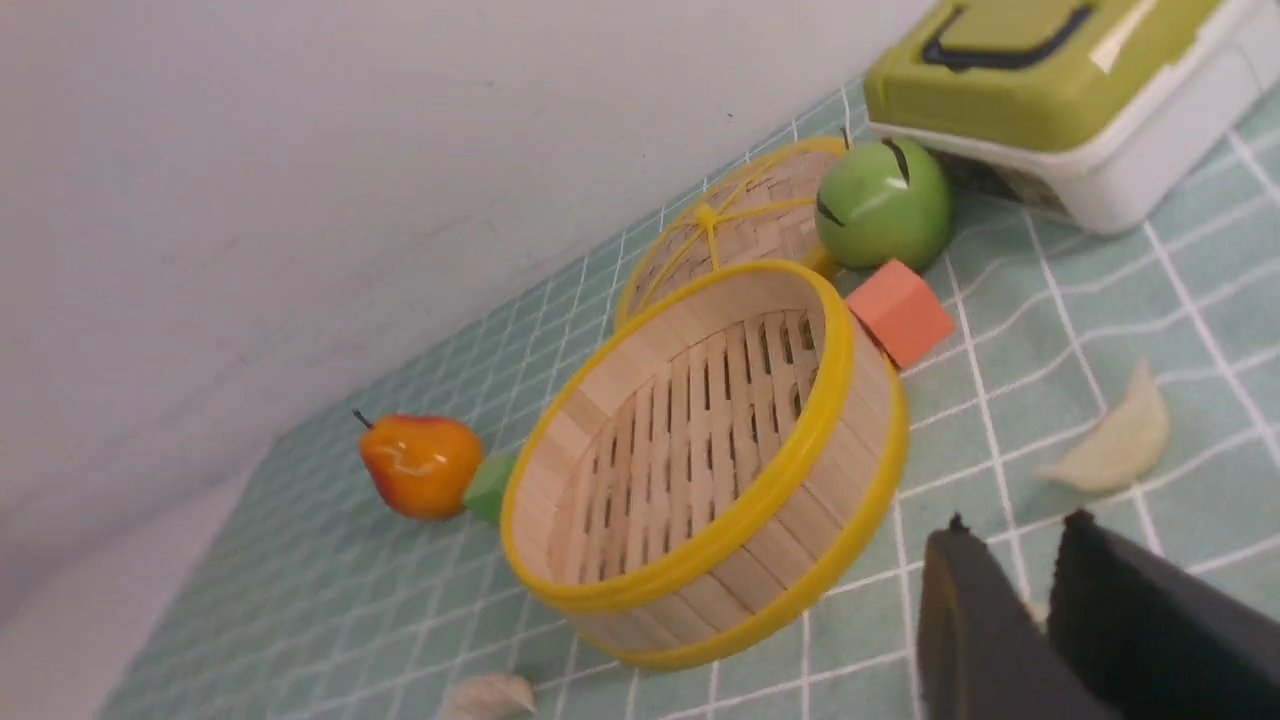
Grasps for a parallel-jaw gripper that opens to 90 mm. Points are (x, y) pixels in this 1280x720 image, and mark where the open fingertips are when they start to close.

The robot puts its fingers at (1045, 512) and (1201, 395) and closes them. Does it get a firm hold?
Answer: Yes

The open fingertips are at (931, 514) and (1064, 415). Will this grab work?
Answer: No

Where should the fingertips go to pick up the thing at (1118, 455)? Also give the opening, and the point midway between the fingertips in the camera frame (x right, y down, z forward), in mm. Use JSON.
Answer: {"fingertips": [[1047, 505], [1194, 391]], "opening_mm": 70, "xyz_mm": [180, 28, 356]}

